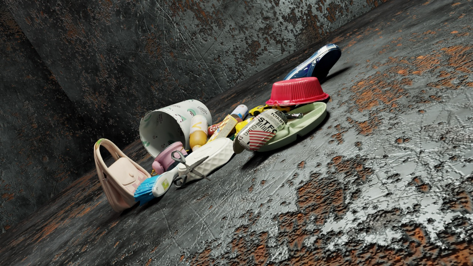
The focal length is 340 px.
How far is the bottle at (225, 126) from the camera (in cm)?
129.1
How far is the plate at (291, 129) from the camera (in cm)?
90.9
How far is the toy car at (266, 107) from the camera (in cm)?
107.6
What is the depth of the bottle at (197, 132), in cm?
127.6
